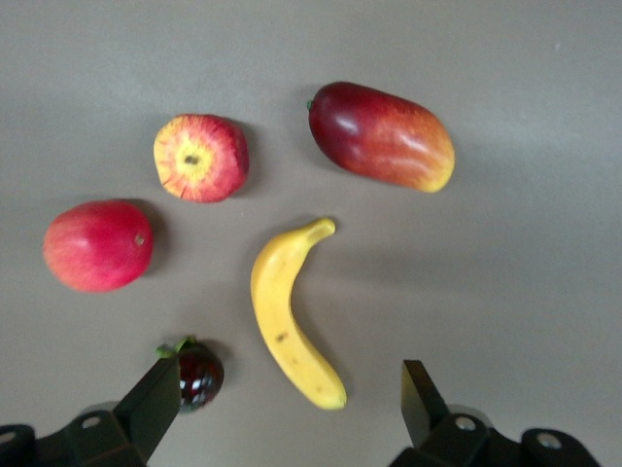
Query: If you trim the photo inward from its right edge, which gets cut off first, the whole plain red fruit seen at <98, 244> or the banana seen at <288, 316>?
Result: The banana.
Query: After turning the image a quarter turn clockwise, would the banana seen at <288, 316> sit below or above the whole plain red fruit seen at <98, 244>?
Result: Below.
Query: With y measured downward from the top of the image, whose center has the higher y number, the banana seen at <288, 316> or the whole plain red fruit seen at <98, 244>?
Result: The banana.
